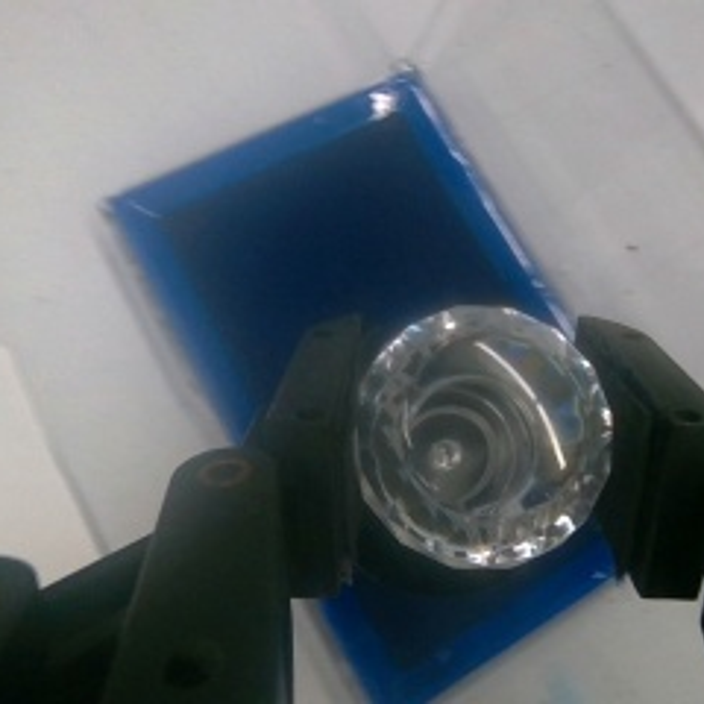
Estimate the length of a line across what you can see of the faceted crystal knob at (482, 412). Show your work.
Physical span ~ 3.4 cm
Edge pixels: (482, 309), (482, 564)
Apparent span = 564 - 309 = 255 px
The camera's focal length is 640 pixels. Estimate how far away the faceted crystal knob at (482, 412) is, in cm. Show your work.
Distance = focal length * physical span / apparent span = 640 * 3.4 / 255 = 8.5 cm
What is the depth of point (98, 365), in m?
0.156
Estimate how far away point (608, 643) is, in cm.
15.3
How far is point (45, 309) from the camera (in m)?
0.158
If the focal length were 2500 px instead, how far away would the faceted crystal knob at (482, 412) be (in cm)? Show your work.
Distance = focal length * physical span / apparent span = 2500 * 3.4 / 255 = 33.3 cm
